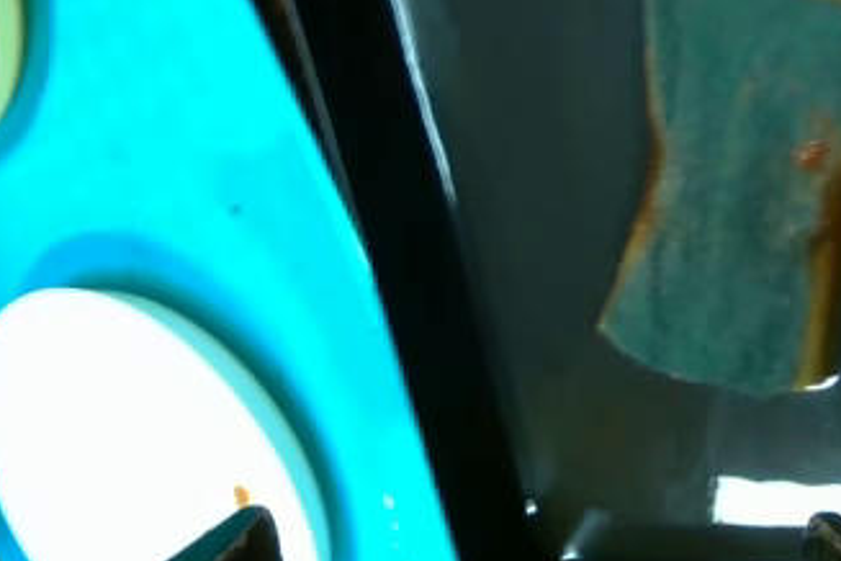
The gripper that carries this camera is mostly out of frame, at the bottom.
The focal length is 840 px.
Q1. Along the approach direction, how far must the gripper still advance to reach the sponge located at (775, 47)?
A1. approximately 0.106 meters

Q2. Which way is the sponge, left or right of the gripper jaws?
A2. right

